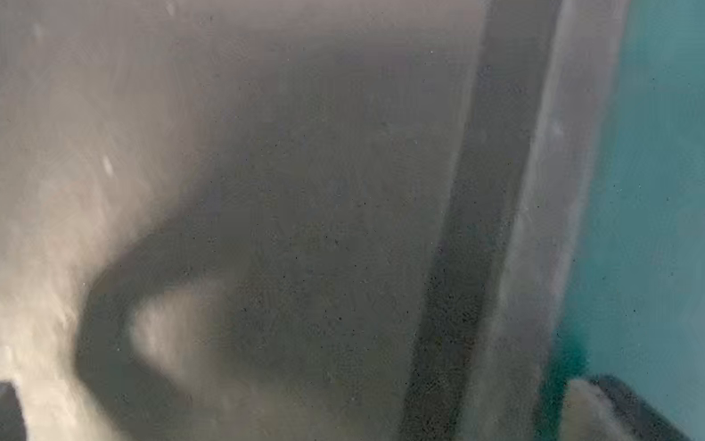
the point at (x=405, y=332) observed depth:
4.2 in
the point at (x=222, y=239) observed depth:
4.1 in
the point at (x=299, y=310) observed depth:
4.2 in
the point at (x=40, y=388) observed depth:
4.4 in
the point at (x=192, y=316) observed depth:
4.2 in
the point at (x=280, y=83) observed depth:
3.9 in
